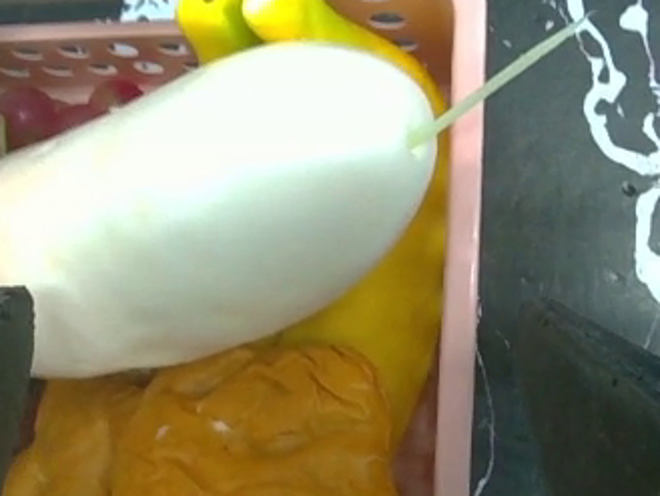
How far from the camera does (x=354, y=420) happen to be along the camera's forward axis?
6.23 inches

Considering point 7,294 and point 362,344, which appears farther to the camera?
point 362,344

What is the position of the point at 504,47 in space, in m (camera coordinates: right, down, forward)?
(0.047, -0.055, 0.237)

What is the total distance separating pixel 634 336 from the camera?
0.225 meters

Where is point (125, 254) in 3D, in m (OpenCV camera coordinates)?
(-0.035, 0.001, 0.145)

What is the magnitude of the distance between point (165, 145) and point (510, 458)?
5.39 inches

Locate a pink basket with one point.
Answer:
(462, 223)

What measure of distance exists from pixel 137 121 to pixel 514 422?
135mm

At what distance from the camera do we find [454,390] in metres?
0.158

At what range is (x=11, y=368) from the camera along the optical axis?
0.138m

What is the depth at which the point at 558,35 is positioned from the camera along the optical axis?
0.213m

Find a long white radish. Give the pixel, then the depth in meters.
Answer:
[191,211], 0.139 meters

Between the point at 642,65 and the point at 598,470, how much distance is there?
144 millimetres

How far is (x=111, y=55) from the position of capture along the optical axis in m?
0.217

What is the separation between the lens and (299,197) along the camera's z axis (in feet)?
0.455

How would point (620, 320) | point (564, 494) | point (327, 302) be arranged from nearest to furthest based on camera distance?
point (564, 494) < point (327, 302) < point (620, 320)

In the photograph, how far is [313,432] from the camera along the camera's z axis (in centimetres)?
15.9

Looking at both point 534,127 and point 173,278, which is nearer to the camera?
point 173,278
